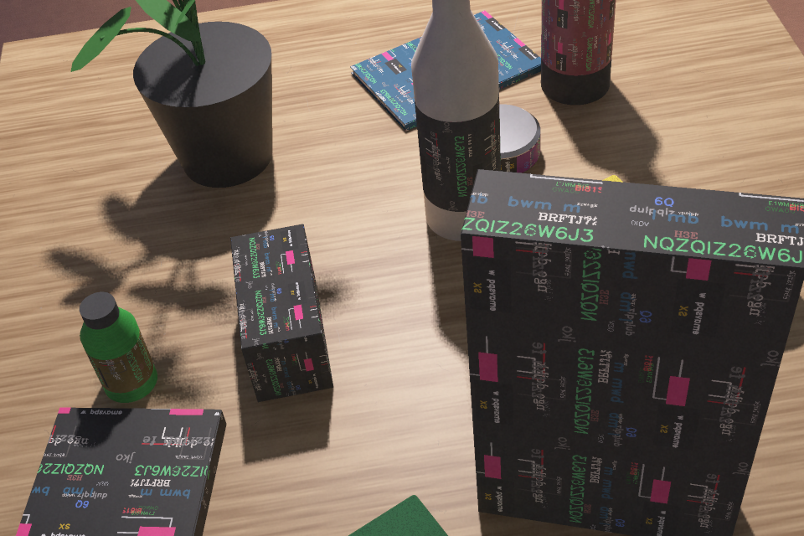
Depth-wise, which is further back, the bottle located at (116, 349) or the spot at pixel (383, 80)? Answer: My answer is the spot at pixel (383, 80).
Which is the more distant of the box located at (280, 313) and the spot at pixel (204, 17)? Answer: The spot at pixel (204, 17) is the farther one.
Determine the distance from the bottle located at (116, 349) to the box located at (280, 313). No need to be exact. Answer: It's about 14 cm.
